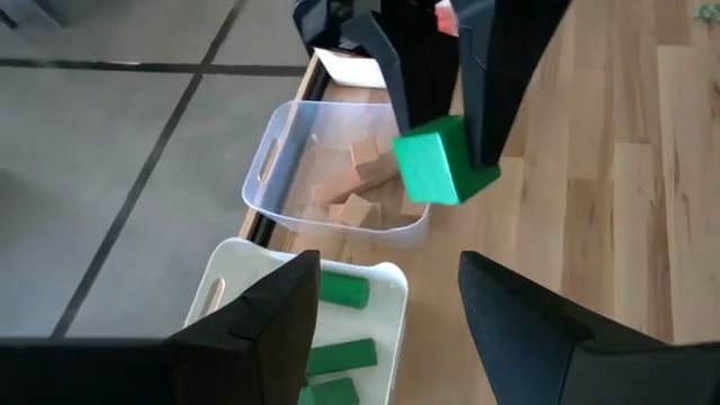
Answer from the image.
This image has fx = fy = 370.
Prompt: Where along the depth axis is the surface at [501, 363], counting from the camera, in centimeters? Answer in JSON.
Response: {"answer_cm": 8.4}

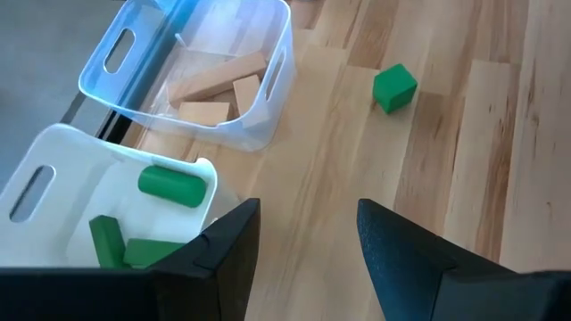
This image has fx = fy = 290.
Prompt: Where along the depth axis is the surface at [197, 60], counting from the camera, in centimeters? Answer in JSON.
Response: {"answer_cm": 37.5}

